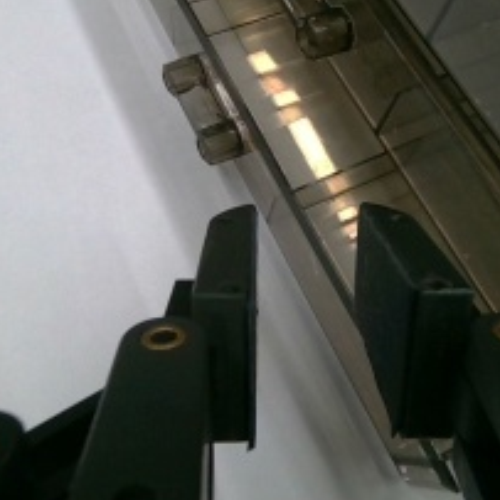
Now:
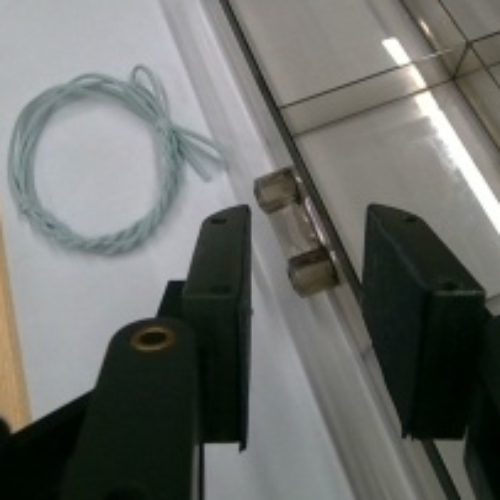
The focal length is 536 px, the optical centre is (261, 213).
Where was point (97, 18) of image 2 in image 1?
out of view
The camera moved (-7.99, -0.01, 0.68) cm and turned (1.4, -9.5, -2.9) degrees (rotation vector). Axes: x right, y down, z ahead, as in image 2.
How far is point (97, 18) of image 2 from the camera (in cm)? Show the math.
In image 1: out of view, so can't triangulate
Depth ≈ 19.5 cm
